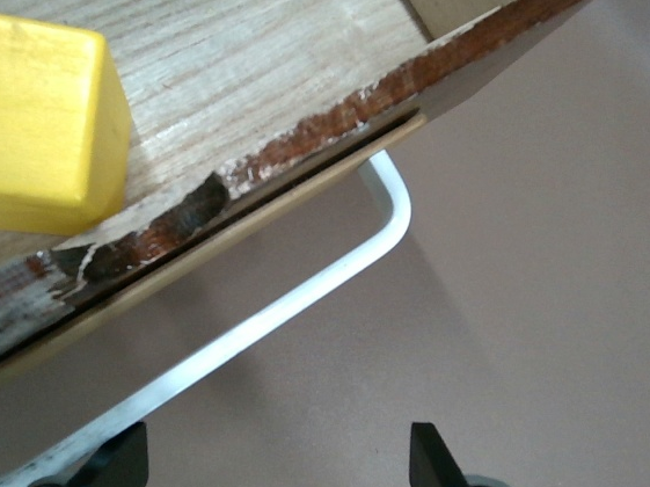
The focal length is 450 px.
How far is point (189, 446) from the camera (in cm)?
26.9
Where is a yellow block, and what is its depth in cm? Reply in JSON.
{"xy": [30, 111], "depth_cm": 11.4}
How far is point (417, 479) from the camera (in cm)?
13.9
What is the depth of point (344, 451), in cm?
28.6
